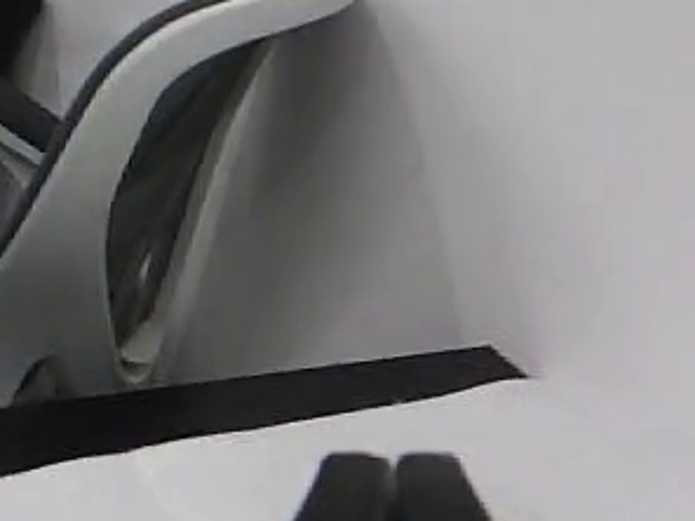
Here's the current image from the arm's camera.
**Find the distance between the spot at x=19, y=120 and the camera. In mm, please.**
around 1160 millimetres

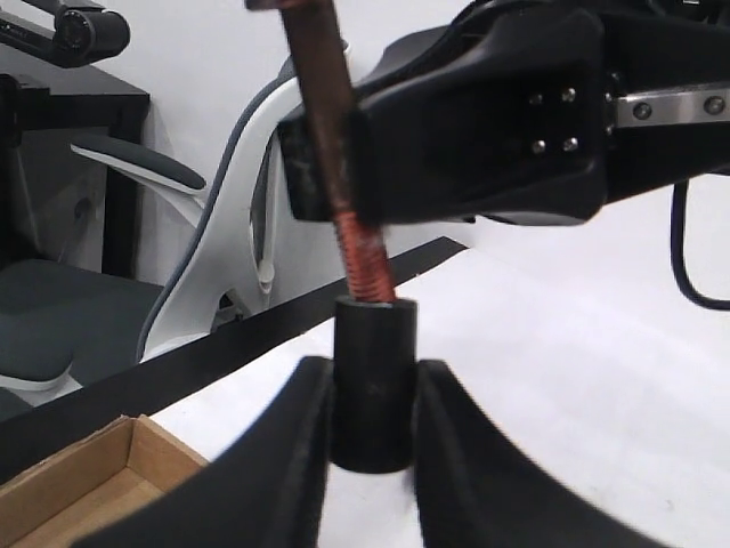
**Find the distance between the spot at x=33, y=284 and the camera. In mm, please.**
around 966 millimetres

